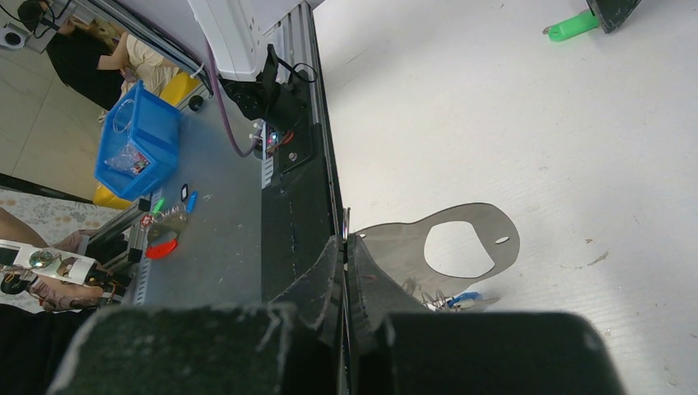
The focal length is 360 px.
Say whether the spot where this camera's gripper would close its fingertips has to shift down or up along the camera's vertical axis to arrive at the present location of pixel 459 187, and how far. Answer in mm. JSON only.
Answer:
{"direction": "up", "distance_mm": 32}

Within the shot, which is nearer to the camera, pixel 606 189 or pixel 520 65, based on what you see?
pixel 606 189

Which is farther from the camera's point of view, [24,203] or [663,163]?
[24,203]

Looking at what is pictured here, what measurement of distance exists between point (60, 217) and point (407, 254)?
2.371m

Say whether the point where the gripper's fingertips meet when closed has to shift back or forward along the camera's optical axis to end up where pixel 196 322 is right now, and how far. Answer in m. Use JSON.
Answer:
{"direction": "back", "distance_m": 0.117}

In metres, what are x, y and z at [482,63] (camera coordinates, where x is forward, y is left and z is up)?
(0.417, -0.157, 0.162)

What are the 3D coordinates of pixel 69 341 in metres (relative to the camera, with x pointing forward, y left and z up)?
(0.892, 0.710, -0.356)

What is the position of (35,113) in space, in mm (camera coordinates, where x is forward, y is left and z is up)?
(2139, 1906, 527)

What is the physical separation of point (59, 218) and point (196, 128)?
179.0 cm

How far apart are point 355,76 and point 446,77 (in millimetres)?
157

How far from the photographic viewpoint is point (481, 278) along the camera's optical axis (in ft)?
1.076

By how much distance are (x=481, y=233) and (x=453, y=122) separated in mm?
139

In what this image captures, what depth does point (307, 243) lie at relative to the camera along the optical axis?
18.74 inches

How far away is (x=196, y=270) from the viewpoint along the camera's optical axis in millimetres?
610

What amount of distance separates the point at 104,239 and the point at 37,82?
207.1 centimetres

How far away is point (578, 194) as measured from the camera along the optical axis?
30.7 centimetres

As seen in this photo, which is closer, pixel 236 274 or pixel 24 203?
pixel 236 274

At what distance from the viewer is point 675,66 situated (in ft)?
0.985

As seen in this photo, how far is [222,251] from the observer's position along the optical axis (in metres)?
0.585

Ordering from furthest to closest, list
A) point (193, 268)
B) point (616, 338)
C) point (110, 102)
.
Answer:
point (110, 102) → point (193, 268) → point (616, 338)

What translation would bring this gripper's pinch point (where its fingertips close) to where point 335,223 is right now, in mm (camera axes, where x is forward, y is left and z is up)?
(313, 17, -12)

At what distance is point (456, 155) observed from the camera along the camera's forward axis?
0.393 meters

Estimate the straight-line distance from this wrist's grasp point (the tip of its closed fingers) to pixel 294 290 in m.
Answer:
0.062

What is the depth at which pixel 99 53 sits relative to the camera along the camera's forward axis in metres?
2.193

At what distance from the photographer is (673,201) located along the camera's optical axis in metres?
0.268

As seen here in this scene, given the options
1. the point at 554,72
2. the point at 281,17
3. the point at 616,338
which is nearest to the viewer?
the point at 616,338

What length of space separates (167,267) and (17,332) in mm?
489
